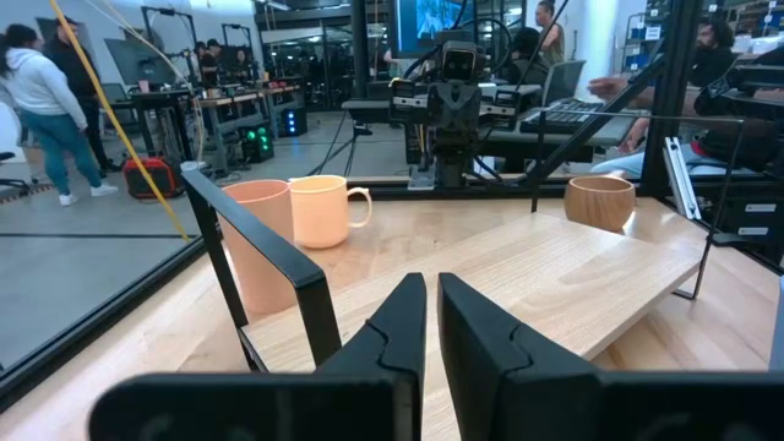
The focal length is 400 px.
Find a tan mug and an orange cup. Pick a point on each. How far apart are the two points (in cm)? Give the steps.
Tan mug: at (320, 191), depth ≈ 53.2 cm
Orange cup: at (276, 289), depth ≈ 42.0 cm
Difference in the image plane ≈ 11.6 cm
Depth difference = 53.2 - 42.0 = 11.2 cm
Total distance = √(difference in the image plane² + depth difference²) = √(11.6² + 11.2²) = 16.1 cm
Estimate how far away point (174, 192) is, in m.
3.956
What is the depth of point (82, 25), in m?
3.669
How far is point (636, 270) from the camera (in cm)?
38.1
